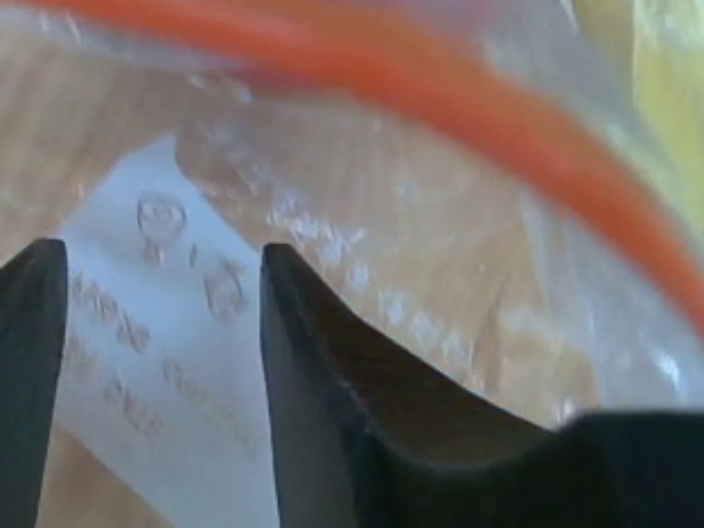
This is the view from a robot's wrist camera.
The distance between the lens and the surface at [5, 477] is 102 millimetres.
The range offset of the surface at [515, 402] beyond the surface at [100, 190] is 51 millimetres.
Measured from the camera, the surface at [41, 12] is 161 millimetres away.
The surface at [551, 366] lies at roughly 226 millimetres from the camera.
